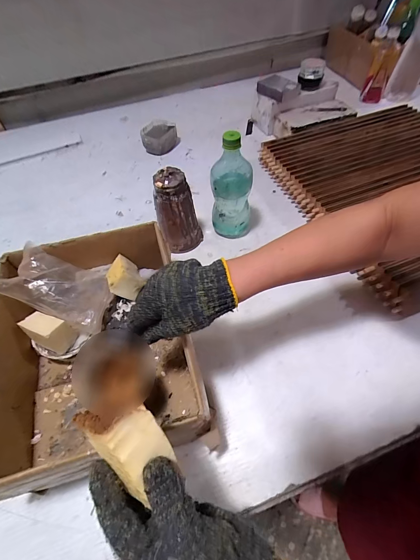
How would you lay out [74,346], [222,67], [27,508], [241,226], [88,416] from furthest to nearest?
[222,67], [241,226], [74,346], [27,508], [88,416]

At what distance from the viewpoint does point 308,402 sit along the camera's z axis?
421mm

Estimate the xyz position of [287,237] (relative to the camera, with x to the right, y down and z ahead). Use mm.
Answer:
(88, -48, 322)

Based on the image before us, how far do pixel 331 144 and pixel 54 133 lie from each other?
2.698 feet

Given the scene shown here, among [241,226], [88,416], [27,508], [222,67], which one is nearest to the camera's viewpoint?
[88,416]

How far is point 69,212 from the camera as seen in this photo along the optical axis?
68.8 centimetres

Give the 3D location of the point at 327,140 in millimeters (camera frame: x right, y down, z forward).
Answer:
(297, -353, 718)

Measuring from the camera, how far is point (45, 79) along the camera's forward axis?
95.4 cm

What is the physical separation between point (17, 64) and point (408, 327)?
4.169 ft

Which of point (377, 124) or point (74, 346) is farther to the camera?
point (377, 124)

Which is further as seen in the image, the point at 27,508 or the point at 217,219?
the point at 217,219

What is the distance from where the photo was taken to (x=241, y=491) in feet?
1.187

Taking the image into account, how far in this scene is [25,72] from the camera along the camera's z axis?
0.917 meters

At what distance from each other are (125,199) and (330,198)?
1.542ft

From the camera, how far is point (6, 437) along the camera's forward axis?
0.348 meters

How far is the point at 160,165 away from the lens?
78.8cm

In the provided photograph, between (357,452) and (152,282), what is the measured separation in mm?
354

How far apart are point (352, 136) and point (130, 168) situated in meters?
0.590

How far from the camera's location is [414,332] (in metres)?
0.465

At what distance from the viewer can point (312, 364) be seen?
0.449 m

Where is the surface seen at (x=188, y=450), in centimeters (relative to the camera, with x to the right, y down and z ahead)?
(-2.9, 23.3, 38.9)

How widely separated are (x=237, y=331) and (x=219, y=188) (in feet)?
0.849

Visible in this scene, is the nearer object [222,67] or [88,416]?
[88,416]
